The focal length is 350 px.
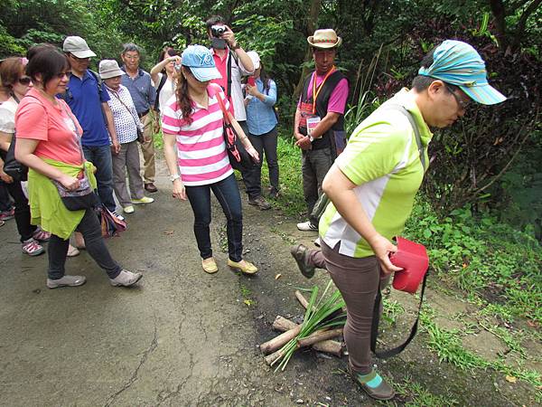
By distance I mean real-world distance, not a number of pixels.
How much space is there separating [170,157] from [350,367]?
1879mm

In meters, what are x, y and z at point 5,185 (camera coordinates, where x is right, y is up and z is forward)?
(-2.93, 0.19, 3.84)

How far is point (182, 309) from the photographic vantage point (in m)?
2.69

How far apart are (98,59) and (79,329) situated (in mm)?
13273

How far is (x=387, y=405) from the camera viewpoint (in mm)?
1968

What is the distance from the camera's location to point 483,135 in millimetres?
3270

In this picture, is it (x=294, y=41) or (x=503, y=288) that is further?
(x=294, y=41)

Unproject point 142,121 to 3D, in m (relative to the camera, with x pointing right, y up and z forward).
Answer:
(-1.82, 1.16, 4.91)

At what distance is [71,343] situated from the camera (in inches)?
92.7

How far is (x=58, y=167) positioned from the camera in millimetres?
2451

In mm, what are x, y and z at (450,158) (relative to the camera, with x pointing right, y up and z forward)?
(1831, 457, 3547)

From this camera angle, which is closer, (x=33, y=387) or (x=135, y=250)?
(x=33, y=387)

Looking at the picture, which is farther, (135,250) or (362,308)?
(135,250)

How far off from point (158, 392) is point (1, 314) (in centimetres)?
154

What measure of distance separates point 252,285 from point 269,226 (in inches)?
45.0

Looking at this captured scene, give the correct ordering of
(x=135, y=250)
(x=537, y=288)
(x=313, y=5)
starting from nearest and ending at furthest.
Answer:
1. (x=537, y=288)
2. (x=135, y=250)
3. (x=313, y=5)

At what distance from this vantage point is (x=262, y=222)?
411cm

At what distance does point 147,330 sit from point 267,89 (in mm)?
3063

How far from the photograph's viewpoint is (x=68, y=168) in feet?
8.21

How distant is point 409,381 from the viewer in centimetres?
212

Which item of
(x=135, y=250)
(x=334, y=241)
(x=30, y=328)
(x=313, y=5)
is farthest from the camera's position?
(x=313, y=5)

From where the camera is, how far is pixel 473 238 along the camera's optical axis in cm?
340

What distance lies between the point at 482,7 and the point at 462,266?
2.90 meters
